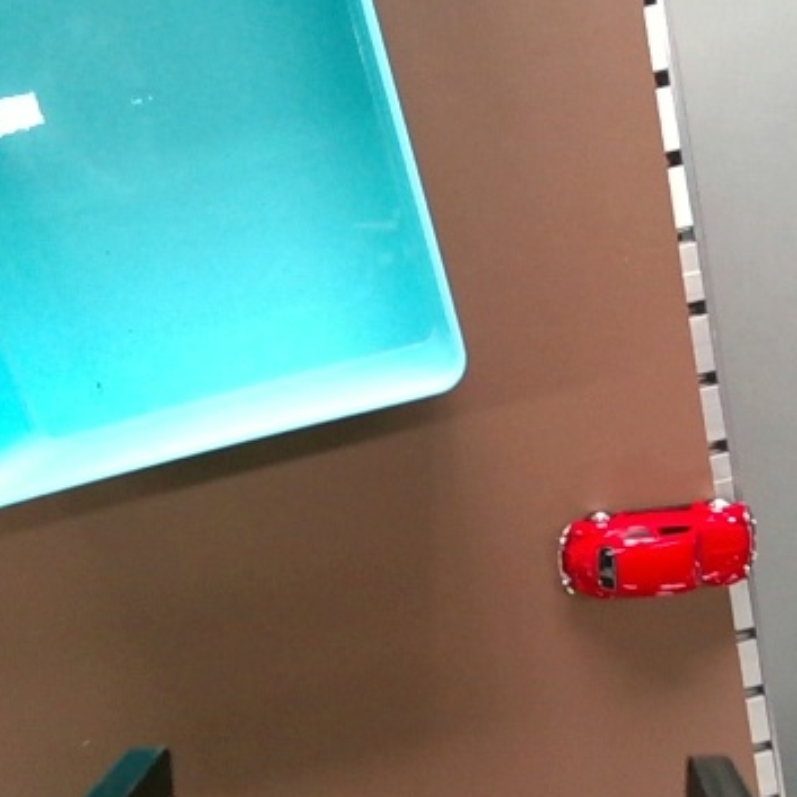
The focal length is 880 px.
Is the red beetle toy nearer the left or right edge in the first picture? right
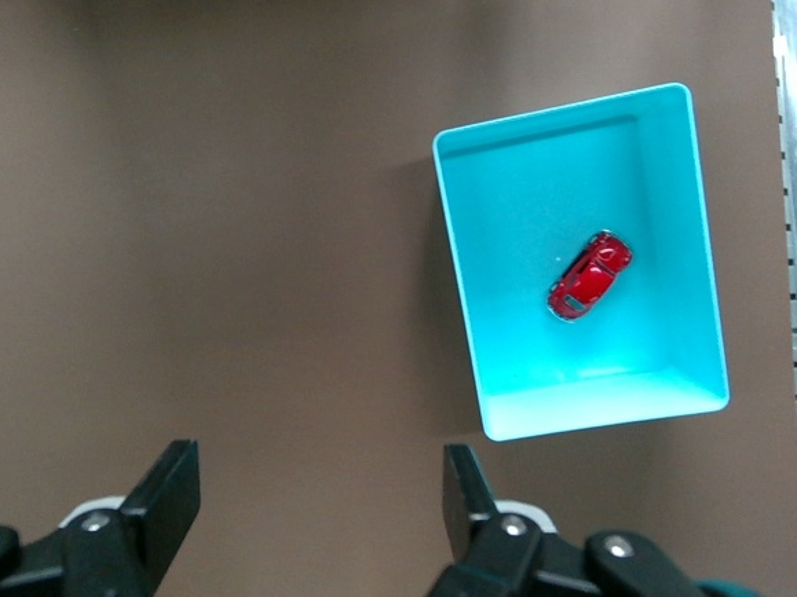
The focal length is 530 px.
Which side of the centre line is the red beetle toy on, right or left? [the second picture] right
